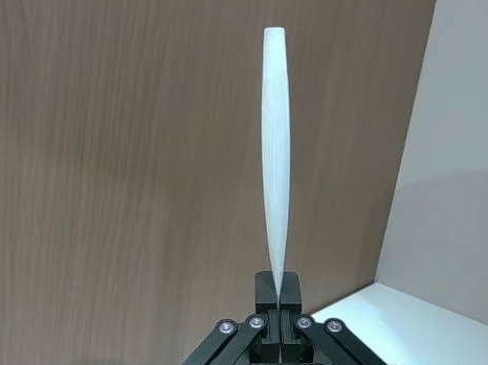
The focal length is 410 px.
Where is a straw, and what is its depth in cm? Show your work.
Location: (274, 152)
Edges: (275, 27), (275, 293)
Size in the image = 293 - 27 = 266 px
Actual size ≈ 11.0 cm
Depth = focal length * actual size / size in the image = 410 * 11.0 / 266 = 17.0 cm
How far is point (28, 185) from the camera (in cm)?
30.0
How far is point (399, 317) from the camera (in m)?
0.739
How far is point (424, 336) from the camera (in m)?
0.684
